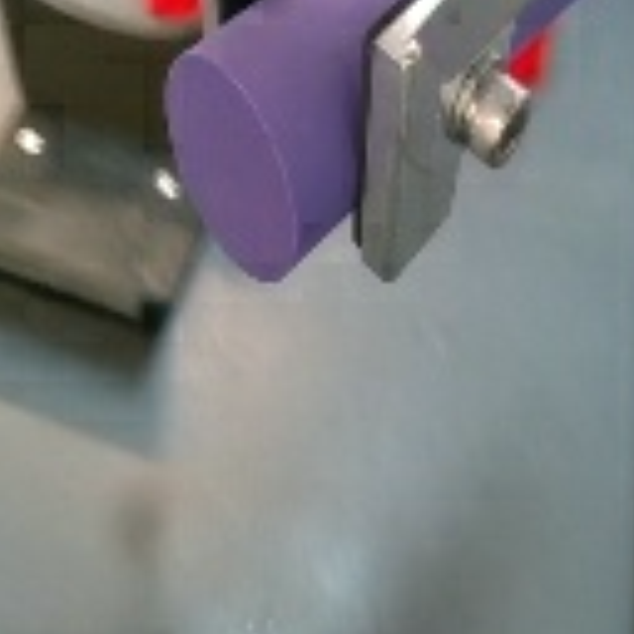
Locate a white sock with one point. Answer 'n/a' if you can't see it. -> n/a
